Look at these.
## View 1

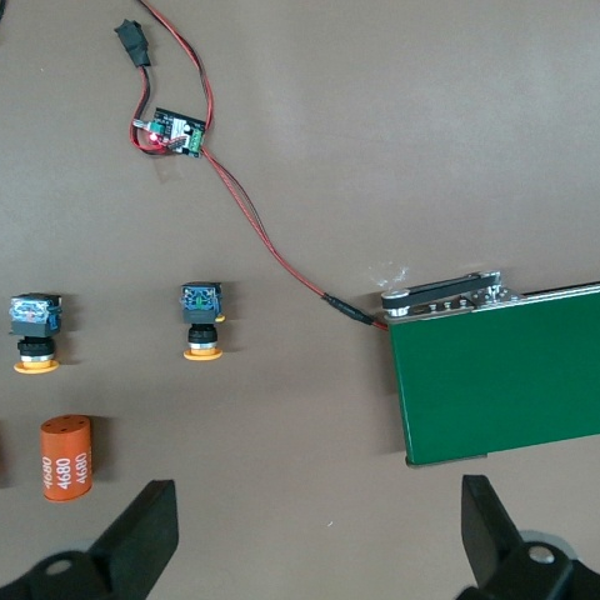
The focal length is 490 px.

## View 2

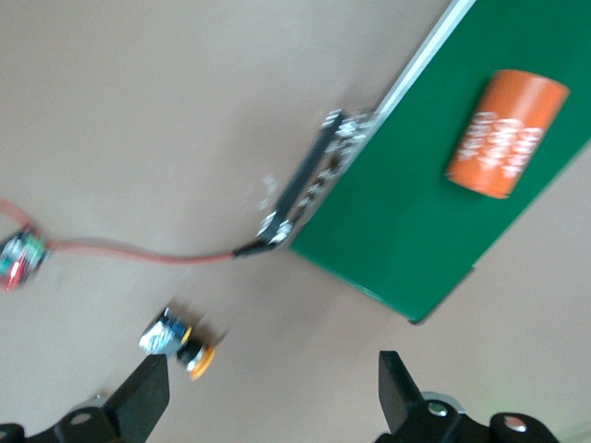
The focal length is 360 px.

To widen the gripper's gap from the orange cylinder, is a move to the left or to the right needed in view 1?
right
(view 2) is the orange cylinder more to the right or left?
right
